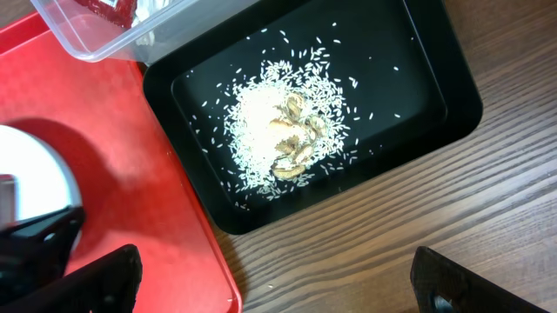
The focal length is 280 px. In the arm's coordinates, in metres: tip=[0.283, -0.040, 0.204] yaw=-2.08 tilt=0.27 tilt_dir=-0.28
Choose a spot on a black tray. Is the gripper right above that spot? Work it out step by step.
Black tray: at (393, 30)
Going straight down, the gripper lands at: (288, 156)
Offset right in the image ~ 0.099 m
Offset up in the image ~ 0.125 m
Image right, in the arm's axes = (cos(yaw), sin(yaw)) = (cos(-2.08), sin(-2.08)) = (-0.487, -0.873)
Image up, in the arm's axes = (-sin(yaw), cos(yaw)) = (0.873, -0.487)
Move = offset right * image right + offset up * image up = 0.099 * (-0.487, -0.873) + 0.125 * (0.873, -0.487) = (0.061, -0.147) m
New position = tip + move = (0.283, -0.040) + (0.061, -0.147) = (0.344, -0.187) m
Length of the move = sqrt(0.061**2 + (-0.147)**2) = 0.159 m
Lined up (within 0.02 m)? 0.159 >= 0.02, so no
